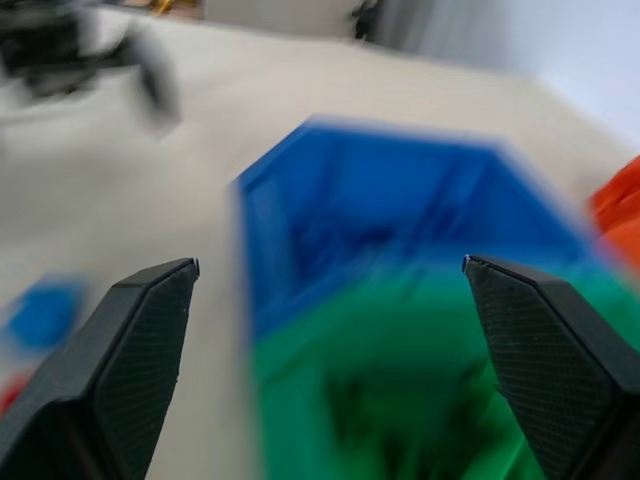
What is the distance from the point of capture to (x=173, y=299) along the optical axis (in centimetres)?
8.4

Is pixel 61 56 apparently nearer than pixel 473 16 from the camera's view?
Yes

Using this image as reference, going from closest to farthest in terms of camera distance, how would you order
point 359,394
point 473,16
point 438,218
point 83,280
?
point 359,394 < point 83,280 < point 438,218 < point 473,16

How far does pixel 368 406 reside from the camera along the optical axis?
173 mm

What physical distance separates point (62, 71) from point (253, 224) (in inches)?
5.24

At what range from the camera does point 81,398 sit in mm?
53

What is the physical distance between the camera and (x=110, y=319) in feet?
0.212

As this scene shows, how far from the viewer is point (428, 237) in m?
0.289

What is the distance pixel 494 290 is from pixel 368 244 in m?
0.184

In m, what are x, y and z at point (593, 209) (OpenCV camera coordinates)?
(0.282, -0.030, 0.395)

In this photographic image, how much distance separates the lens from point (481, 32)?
2.885 feet

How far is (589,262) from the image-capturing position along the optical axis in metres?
0.193

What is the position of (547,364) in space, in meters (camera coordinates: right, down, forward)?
(0.041, 0.022, 0.069)

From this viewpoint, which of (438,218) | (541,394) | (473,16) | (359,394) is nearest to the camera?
(541,394)

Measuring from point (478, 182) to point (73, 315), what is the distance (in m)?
0.264

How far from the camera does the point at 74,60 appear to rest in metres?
0.213

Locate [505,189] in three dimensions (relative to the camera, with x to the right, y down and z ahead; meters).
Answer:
(0.127, -0.033, 0.261)

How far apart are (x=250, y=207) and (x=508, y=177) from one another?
170mm

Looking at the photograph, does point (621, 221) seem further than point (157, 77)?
Yes

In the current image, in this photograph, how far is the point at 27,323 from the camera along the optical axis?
0.185 metres

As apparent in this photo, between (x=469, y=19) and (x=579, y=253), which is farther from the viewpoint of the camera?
(x=469, y=19)

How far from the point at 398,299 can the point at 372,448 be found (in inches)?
2.56
